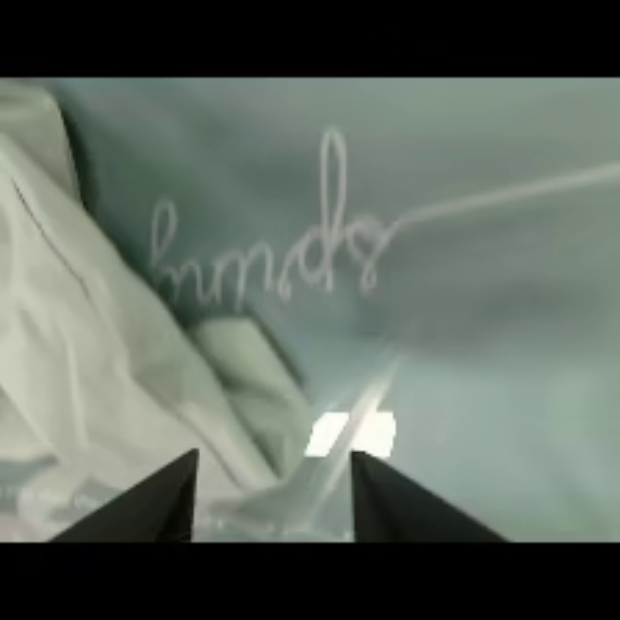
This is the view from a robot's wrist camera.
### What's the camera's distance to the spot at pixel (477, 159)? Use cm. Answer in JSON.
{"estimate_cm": 15.6}

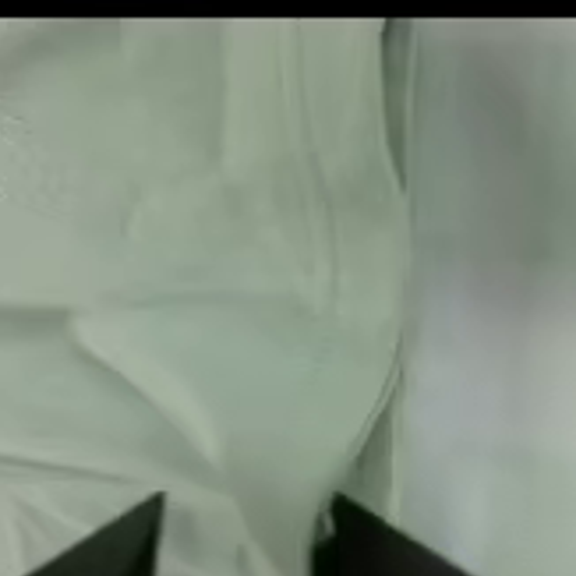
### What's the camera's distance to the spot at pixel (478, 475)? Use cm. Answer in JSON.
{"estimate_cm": 18.2}

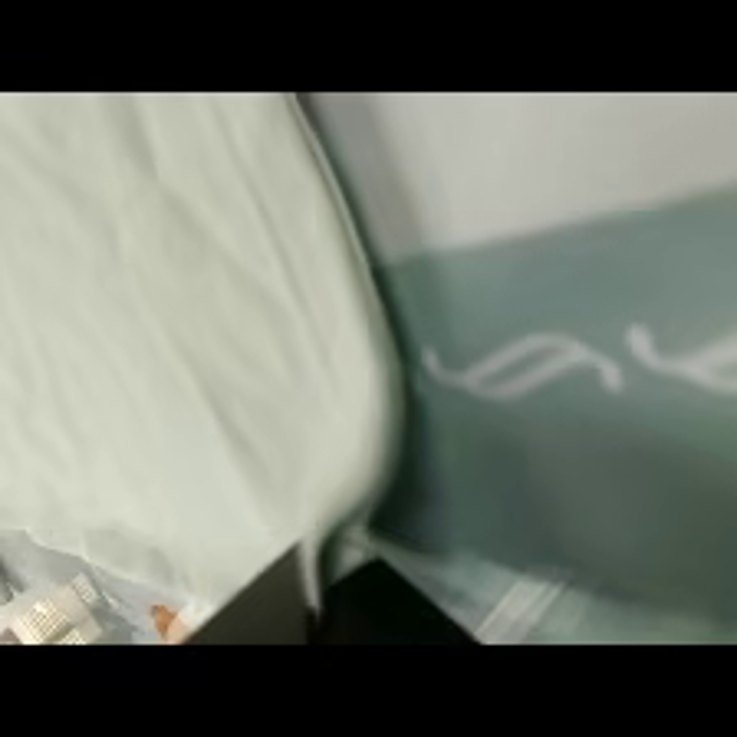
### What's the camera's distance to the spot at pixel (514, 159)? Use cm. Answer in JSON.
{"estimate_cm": 10.7}

